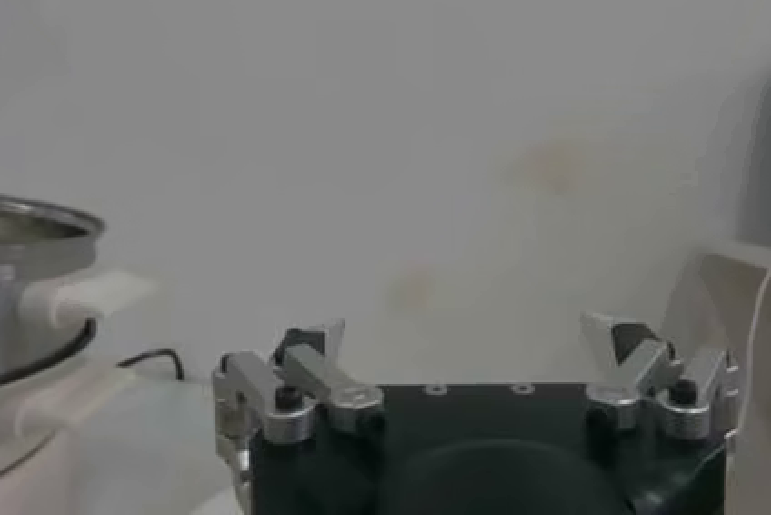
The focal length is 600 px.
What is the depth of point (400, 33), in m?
0.741
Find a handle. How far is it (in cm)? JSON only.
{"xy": [88, 299], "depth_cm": 33.3}
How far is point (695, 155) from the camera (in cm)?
76.2
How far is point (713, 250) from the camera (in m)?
0.723
